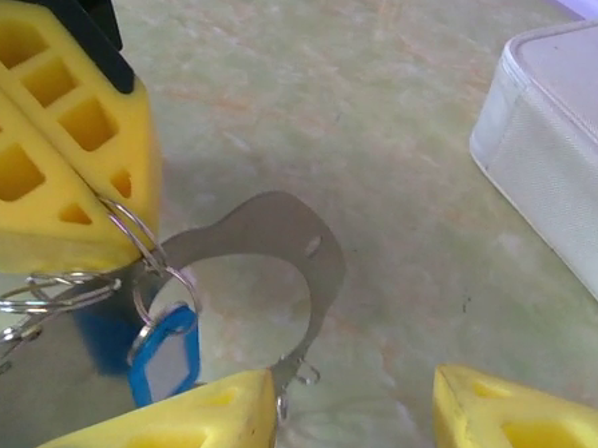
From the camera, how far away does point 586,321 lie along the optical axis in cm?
32.3

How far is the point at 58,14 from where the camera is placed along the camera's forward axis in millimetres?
120

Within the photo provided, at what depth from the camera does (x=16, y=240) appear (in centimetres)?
11.4

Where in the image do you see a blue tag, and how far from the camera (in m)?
(165,355), 0.140 m

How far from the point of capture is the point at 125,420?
7.7 cm

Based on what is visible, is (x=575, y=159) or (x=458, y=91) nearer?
(x=575, y=159)

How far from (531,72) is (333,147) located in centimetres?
15.6

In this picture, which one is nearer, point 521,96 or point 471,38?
point 521,96

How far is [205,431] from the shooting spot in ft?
0.241

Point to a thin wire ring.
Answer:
(129,225)

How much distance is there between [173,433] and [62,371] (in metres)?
0.065

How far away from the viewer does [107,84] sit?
122 millimetres

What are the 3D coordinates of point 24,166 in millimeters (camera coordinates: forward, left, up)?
(117, 59, 13)

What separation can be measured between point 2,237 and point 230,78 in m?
0.371

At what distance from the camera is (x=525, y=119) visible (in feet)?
1.118

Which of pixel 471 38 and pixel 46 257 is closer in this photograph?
pixel 46 257

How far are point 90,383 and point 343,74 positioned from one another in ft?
1.291

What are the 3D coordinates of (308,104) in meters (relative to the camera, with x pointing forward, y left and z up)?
(0.443, -0.008, 0.102)

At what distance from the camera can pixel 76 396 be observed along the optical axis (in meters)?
0.133
